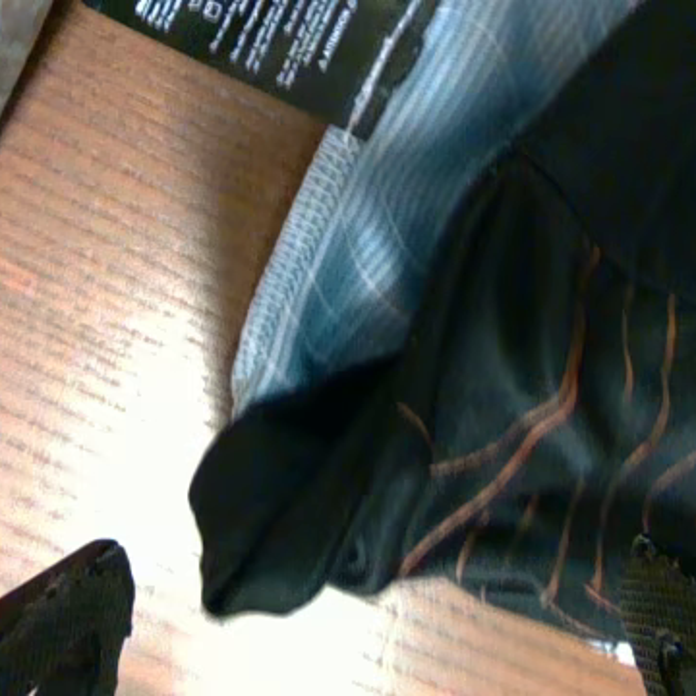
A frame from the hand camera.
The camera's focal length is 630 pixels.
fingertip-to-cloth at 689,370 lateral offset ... 6.8cm to the right
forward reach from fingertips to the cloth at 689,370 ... 4.9cm
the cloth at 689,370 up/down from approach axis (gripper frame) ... 0.9cm up
